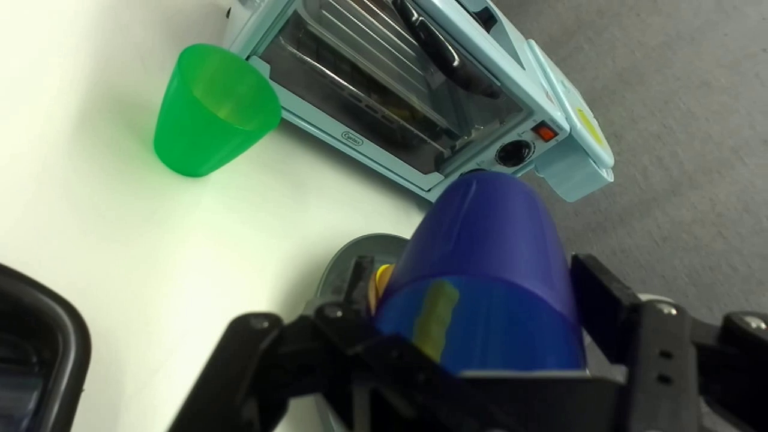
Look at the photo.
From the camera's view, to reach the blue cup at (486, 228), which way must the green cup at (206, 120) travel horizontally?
right

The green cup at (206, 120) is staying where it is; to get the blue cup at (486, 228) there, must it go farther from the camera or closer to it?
farther

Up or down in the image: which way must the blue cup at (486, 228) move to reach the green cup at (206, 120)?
up

